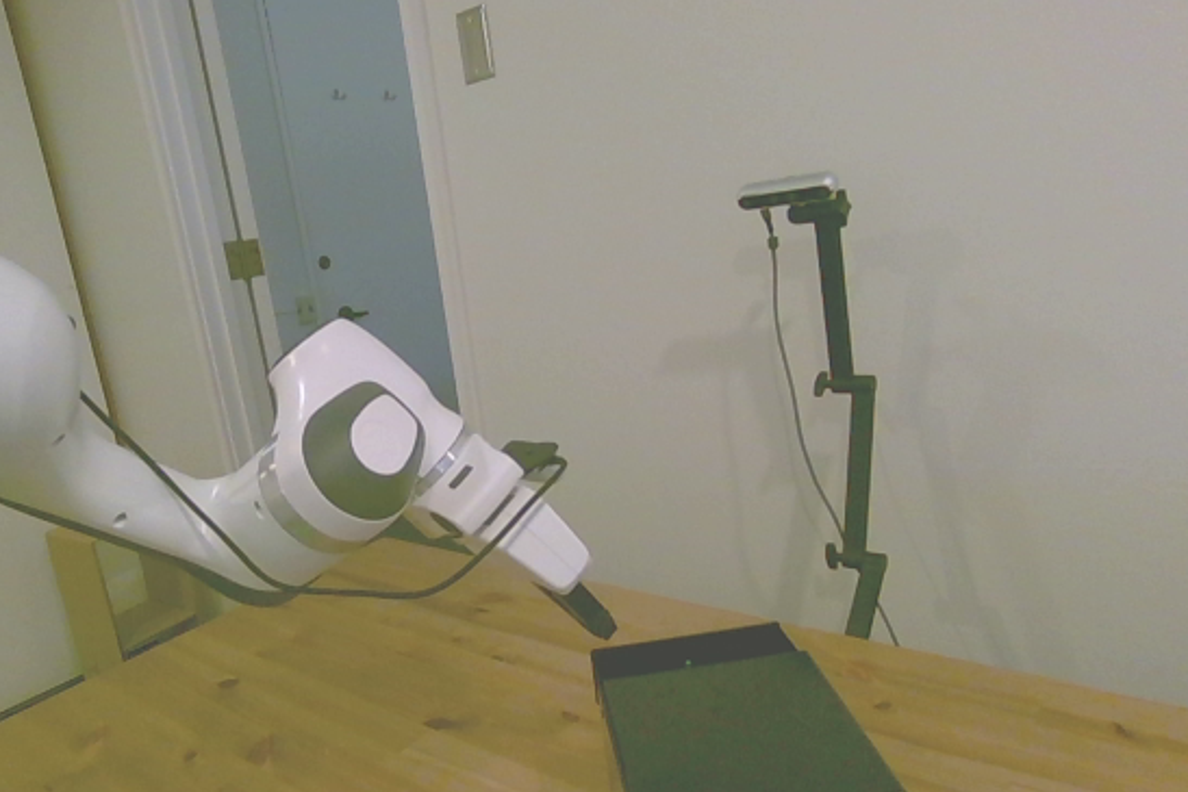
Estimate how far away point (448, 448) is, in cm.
63.4
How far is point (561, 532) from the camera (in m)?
0.605
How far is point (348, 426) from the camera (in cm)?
54.4
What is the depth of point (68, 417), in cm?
46.1
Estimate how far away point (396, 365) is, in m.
0.631
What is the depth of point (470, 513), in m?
0.595
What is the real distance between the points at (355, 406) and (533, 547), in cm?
15.7
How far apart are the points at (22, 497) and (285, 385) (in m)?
0.176
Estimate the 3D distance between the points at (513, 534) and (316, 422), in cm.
15.7
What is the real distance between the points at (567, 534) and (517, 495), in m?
0.045
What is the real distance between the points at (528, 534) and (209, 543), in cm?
21.8
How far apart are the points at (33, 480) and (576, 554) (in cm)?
34.2
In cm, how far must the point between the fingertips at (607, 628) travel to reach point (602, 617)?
1.8
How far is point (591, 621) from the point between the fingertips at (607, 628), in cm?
2.4
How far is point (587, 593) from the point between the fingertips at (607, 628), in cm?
4.5
